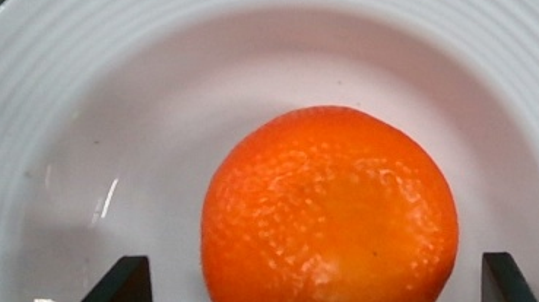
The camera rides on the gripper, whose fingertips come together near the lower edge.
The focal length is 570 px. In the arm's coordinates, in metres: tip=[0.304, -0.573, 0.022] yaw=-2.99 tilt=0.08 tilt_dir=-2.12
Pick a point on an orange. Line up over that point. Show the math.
Orange: at (329, 218)
Going straight down, the gripper lands at: (319, 291)
Error right in the picture ≈ 0.004 m
Error up in the picture ≈ 0.032 m
Picture right, in the arm's axes = (cos(yaw), sin(yaw)) = (cos(-2.99), sin(-2.99)) = (-0.989, -0.151)
Picture up, in the arm's axes = (-sin(yaw), cos(yaw)) = (0.151, -0.989)
Move = error right · picture right + error up · picture up = 0.004 · (-0.989, -0.151) + 0.032 · (0.151, -0.989) = (0.001, -0.032) m
Goal = tip + move = (0.304, -0.573) + (0.001, -0.032) = (0.305, -0.605) m
Length of the move = √(0.001² + (-0.032)²) = 0.032 m
Lined up to begin with (within 0.02 m)? 0.032 ≥ 0.02, so no
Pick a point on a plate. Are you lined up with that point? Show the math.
Plate: at (73, 136)
Going straight down, the gripper lands at: (319, 291)
Error right in the picture ≈ -0.070 m
Error up in the picture ≈ 0.046 m
Picture right, in the arm's axes = (cos(yaw), sin(yaw)) = (cos(-2.99), sin(-2.99)) = (-0.989, -0.151)
Picture up, in the arm's axes = (-sin(yaw), cos(yaw)) = (0.151, -0.989)
Move = error right · picture right + error up · picture up = -0.070 · (-0.989, -0.151) + 0.046 · (0.151, -0.989) = (0.076, -0.035) m
Goal = tip + move = (0.304, -0.573) + (0.076, -0.035) = (0.380, -0.608) m
Length of the move = √(0.076² + (-0.035)²) = 0.084 m
Lined up (within 0.02 m)? 0.084 ≥ 0.02, so no
